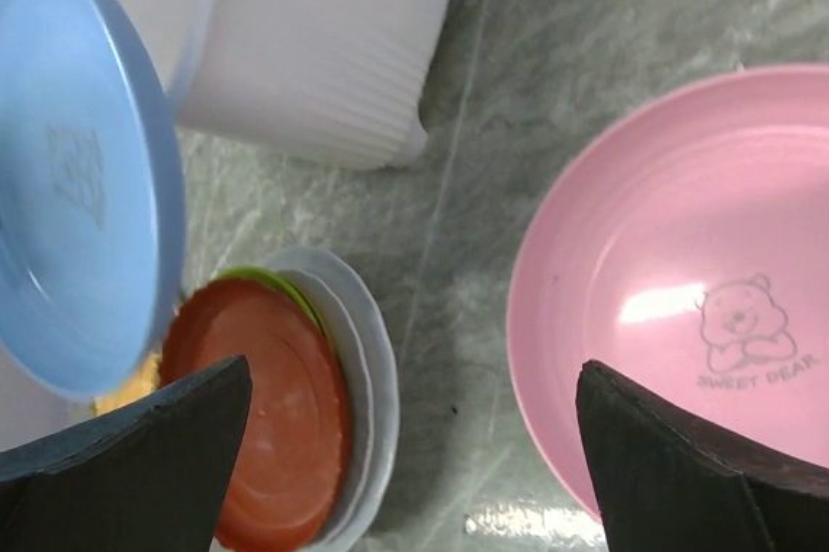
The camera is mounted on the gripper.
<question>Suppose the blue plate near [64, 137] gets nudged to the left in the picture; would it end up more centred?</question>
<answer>no</answer>
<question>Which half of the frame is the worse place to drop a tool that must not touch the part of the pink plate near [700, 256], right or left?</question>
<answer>right</answer>
